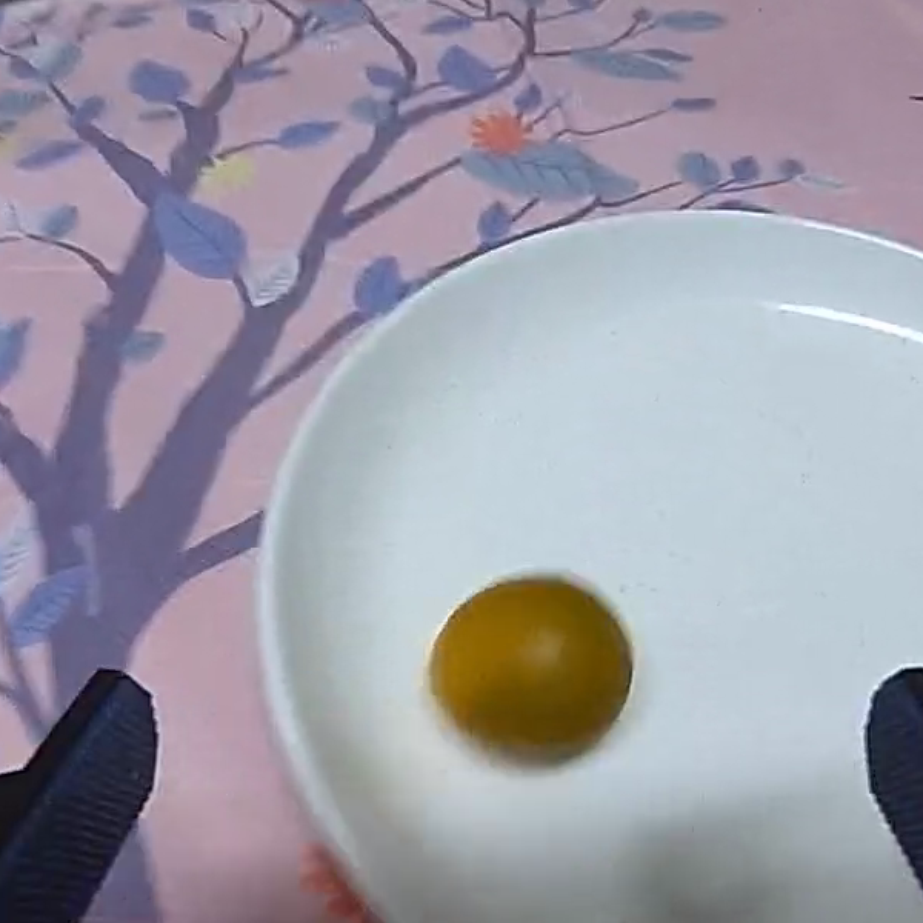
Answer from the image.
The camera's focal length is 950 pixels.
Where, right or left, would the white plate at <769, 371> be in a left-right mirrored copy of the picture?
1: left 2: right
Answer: 1: left
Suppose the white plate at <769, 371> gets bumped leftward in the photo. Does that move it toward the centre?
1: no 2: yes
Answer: 2: yes
